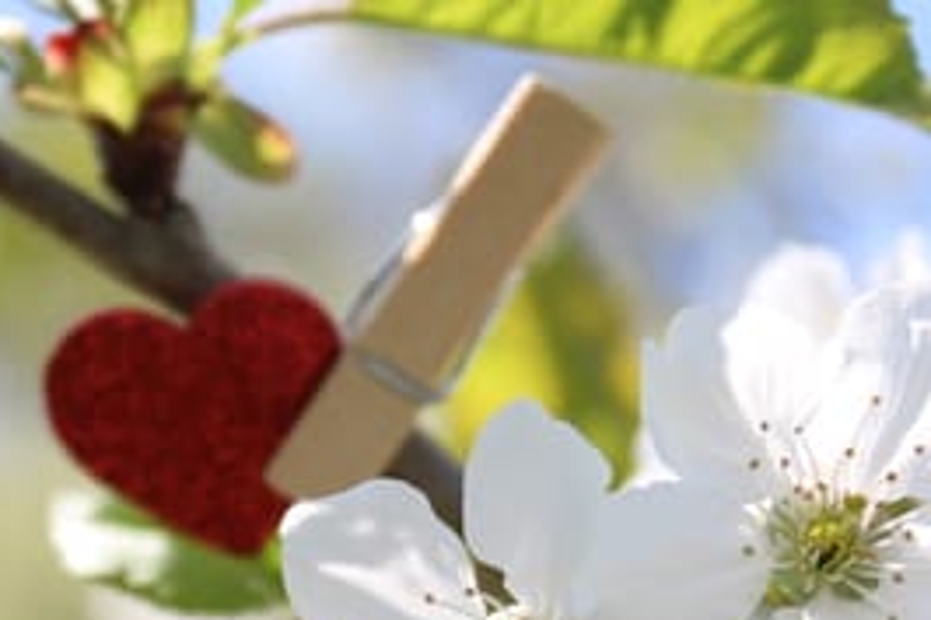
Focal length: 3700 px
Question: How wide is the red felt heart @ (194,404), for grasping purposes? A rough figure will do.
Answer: 22 mm

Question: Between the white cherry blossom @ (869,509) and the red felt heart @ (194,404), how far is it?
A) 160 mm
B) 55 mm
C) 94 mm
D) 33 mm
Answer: B

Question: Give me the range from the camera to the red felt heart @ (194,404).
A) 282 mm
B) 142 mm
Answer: A

